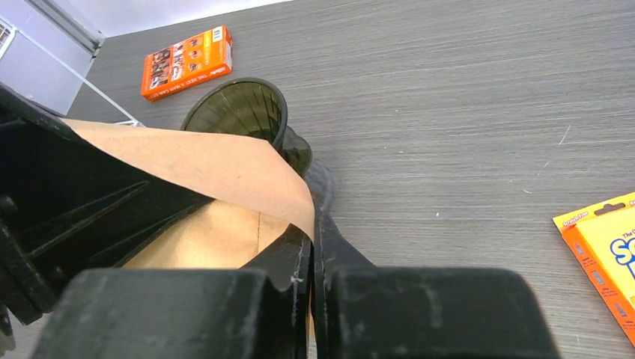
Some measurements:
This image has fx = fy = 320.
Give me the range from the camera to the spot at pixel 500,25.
About 17.4 in
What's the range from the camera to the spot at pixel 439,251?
About 13.7 in
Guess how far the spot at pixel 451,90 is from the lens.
About 16.7 in
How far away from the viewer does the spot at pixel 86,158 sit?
About 4.6 in
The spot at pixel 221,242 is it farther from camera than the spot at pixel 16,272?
Yes
